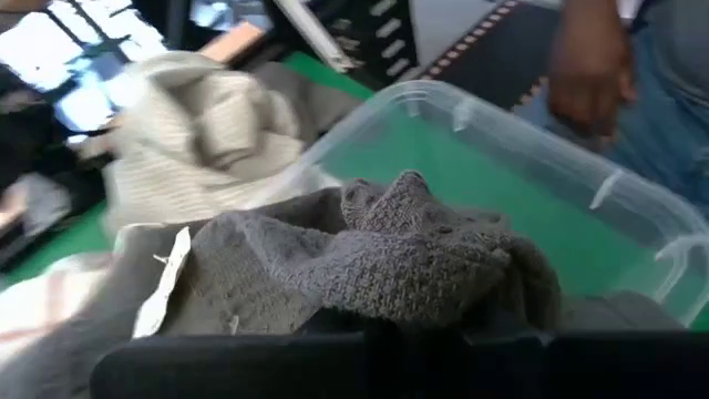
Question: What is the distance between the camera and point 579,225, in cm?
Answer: About 31.1 cm from the camera.

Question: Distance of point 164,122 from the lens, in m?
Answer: Around 0.393 m.

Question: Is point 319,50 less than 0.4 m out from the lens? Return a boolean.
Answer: False

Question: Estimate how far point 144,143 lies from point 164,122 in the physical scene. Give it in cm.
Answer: It's about 3.5 cm.

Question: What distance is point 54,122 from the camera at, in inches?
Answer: Maybe 12.6 in.

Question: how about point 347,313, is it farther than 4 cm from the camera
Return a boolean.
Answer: True

